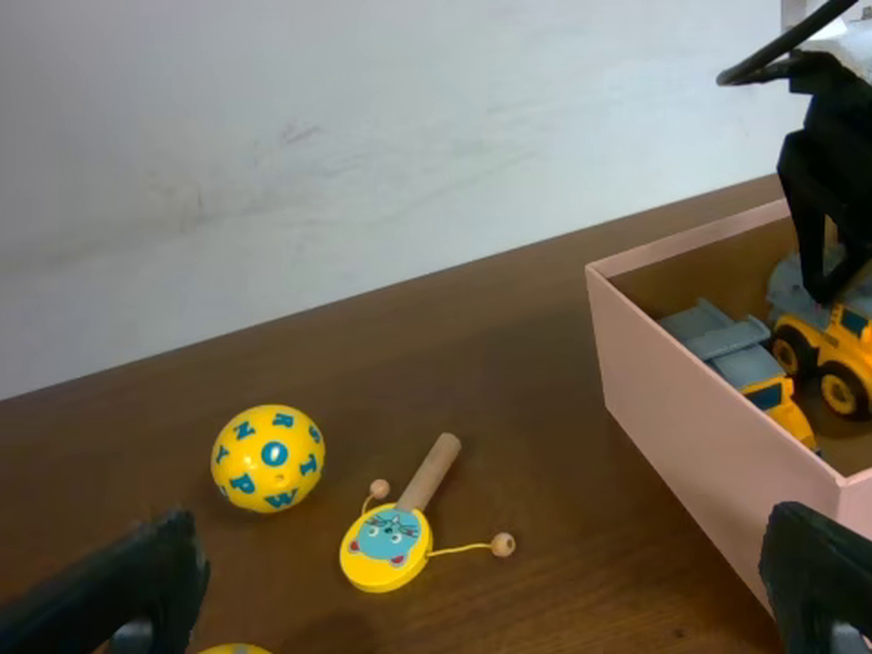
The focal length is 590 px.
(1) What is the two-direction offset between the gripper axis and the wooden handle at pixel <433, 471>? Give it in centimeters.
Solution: left by 3.2 cm, then down by 15.5 cm
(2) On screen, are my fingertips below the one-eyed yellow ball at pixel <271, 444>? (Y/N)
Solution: Y
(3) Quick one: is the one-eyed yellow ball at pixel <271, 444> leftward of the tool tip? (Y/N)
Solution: Y
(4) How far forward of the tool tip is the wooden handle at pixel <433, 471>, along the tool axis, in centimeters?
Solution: roughly 20.3 cm
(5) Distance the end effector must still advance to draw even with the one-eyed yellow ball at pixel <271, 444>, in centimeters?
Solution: roughly 19.8 cm
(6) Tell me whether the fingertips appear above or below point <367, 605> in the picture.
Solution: above
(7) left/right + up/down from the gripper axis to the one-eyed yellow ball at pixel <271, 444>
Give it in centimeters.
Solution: left by 12.2 cm, then down by 13.2 cm
